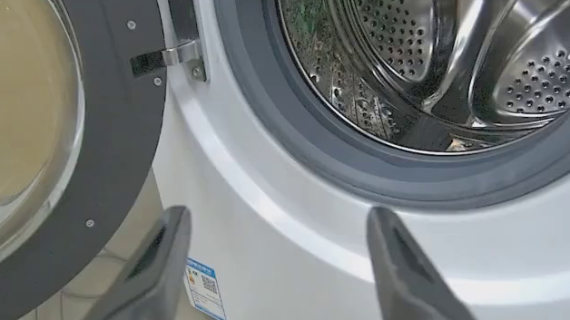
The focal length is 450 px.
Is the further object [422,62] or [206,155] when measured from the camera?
[422,62]

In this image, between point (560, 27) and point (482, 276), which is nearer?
point (482, 276)

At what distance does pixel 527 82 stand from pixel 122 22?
0.55m

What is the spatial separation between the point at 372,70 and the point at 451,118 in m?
0.15

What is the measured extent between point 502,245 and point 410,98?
43.3 centimetres

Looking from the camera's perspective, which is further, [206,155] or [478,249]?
[206,155]

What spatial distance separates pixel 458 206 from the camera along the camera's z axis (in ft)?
1.19

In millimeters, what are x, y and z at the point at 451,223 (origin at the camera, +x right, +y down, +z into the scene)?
(139, 53, 374)

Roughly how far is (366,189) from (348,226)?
0.05 metres

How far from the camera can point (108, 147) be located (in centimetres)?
40.9

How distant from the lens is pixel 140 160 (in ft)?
1.45

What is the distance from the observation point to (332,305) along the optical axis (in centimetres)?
48.1

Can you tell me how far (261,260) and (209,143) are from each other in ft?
0.50

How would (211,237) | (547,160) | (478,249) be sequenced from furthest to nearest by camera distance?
(211,237), (478,249), (547,160)

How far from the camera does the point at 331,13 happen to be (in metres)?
0.75

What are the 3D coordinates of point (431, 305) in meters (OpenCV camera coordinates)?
(0.026, 0.026, 0.079)

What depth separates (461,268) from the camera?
1.255 feet

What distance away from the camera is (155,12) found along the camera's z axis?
1.363 feet

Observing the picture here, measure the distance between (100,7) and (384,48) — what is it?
489 mm

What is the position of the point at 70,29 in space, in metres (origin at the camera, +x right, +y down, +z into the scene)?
(-0.174, -0.106, 0.363)

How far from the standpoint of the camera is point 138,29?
1.336 feet

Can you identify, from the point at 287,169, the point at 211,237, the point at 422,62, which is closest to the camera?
the point at 287,169

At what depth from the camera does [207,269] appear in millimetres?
603
